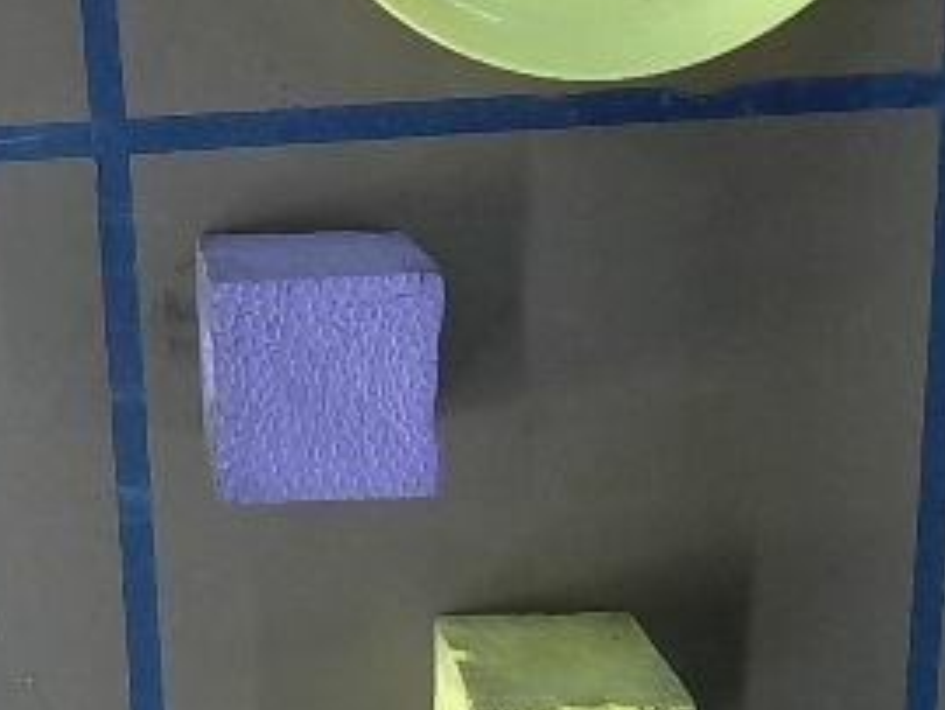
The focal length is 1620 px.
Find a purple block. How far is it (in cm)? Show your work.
Location: (320, 327)
Opposite edges: (203, 370), (434, 363)
Size in pixels = sqrt((434 - 203)^2 + (370 - 363)^2) = 231 px
Physical size: about 5.7 cm
Distance = focal length * physical size / size in pixels = 1620 * 5.7 / 231 = 40.0 cm
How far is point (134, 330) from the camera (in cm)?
46.1
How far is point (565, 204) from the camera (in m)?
0.457
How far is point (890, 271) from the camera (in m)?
0.465
